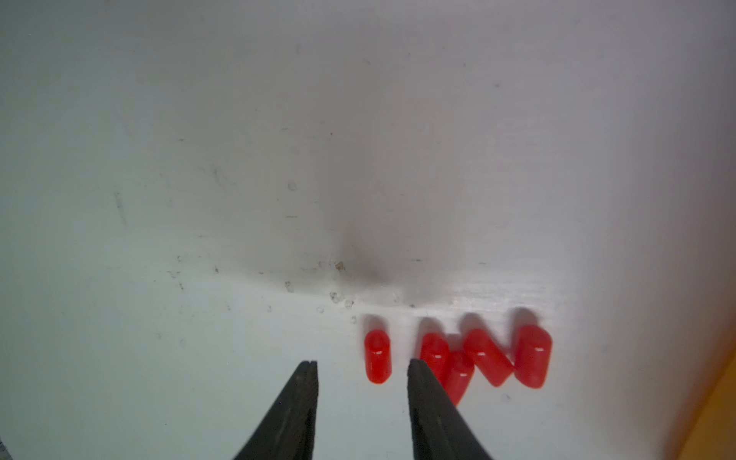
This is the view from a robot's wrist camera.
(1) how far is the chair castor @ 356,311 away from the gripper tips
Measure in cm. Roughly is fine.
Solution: no chair castor in view
